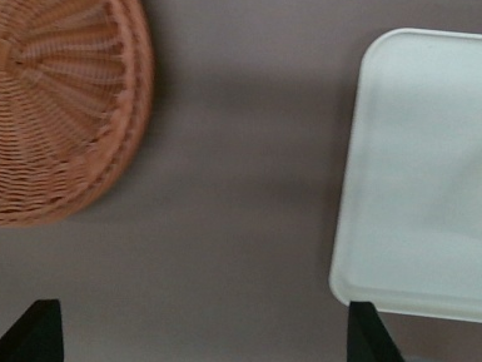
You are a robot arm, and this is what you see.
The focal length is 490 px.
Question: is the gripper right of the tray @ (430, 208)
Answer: No

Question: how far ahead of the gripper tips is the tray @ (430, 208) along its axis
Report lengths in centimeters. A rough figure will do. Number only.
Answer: 27

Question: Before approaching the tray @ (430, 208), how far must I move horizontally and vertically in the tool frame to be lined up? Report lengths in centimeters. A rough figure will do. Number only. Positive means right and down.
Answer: 18, 5

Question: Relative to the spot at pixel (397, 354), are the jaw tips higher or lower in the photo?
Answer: Higher

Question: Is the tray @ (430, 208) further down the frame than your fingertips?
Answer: No

